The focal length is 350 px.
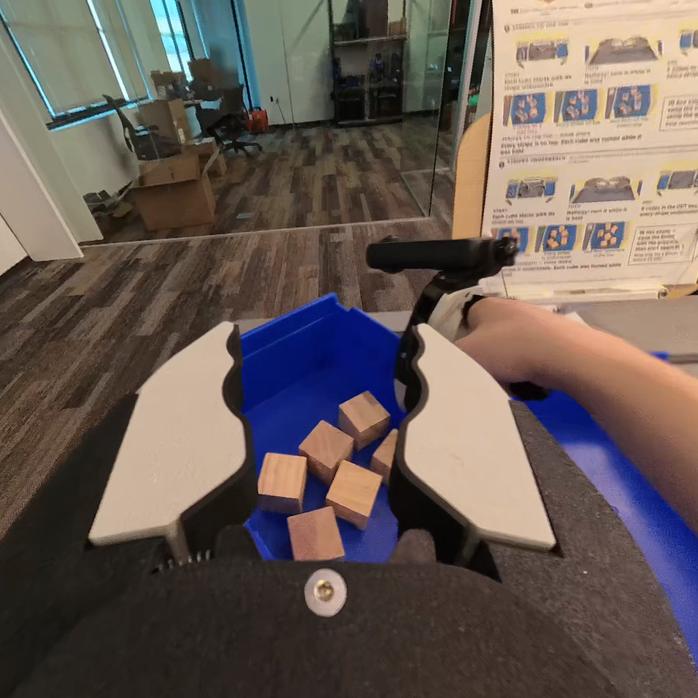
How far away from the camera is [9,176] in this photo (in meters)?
2.242

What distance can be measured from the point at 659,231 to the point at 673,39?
20.5cm

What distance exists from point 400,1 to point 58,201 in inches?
206.48

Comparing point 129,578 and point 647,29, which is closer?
point 129,578

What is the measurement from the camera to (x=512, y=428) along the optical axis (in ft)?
0.278

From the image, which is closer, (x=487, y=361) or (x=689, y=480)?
(x=689, y=480)

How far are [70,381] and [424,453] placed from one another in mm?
2052

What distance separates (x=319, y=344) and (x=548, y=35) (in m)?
0.435

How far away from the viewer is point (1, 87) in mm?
2181

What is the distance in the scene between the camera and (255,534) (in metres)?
0.245

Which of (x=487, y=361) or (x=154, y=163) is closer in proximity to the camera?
(x=487, y=361)

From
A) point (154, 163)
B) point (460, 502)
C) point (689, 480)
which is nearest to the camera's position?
point (460, 502)

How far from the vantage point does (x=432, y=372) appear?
102mm

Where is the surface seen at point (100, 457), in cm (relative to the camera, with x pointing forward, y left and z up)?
(7.0, 5.2, -2.3)

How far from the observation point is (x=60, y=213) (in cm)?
246.6

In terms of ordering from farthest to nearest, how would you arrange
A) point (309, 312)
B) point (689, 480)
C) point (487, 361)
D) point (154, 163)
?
point (154, 163), point (309, 312), point (487, 361), point (689, 480)

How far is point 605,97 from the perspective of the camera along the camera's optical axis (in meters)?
0.417

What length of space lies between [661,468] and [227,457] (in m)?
0.224

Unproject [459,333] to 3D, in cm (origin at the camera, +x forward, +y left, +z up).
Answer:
(31.8, -9.6, 1.3)

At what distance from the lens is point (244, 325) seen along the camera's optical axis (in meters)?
0.685

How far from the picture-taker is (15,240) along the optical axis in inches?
98.94

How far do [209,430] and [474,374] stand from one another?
7.2cm

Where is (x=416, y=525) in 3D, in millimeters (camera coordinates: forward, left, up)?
(74, -14, -37)
